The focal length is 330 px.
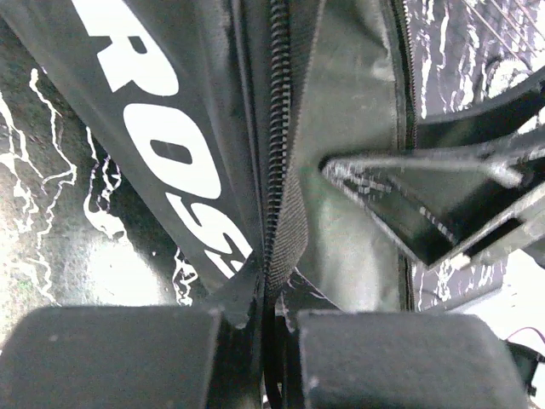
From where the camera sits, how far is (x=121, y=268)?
253mm

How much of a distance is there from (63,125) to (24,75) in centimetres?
3.5

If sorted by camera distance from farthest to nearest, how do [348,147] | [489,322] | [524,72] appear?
[489,322] > [524,72] > [348,147]

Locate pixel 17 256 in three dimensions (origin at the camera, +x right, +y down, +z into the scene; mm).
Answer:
(-167, 32, 214)

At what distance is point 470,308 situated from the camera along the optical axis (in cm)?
63.5

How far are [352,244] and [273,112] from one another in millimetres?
127

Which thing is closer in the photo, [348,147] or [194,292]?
[348,147]

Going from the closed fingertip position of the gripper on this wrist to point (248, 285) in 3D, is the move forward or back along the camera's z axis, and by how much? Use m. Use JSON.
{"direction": "back", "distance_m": 0.056}

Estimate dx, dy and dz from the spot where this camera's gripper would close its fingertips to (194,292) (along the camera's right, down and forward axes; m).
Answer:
(-0.068, 0.056, 0.142)

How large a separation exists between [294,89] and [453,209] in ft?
0.419

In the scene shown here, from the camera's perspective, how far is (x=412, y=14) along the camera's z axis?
0.416 m

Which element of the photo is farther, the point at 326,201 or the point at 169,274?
the point at 169,274

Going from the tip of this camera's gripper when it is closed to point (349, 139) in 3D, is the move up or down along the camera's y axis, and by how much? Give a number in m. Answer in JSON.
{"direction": "up", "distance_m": 0.054}

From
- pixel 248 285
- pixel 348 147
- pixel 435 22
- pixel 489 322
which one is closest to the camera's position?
pixel 248 285

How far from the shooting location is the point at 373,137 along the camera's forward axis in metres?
0.171

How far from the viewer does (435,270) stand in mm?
537

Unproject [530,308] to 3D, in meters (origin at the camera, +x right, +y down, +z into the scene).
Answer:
(0.595, 0.232, 0.759)

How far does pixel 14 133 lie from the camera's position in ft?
0.673

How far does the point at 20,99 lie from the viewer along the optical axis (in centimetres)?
20.5

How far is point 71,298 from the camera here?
0.236 m

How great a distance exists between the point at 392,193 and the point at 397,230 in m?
0.022

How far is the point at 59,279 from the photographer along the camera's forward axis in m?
0.230

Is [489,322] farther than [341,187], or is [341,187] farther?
[489,322]

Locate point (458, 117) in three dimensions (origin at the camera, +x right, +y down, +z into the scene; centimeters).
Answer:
(10.9, -5.3, 19.4)

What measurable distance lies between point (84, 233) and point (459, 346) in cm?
25.5

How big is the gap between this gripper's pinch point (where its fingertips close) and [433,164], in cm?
8.8

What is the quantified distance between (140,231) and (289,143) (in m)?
0.210
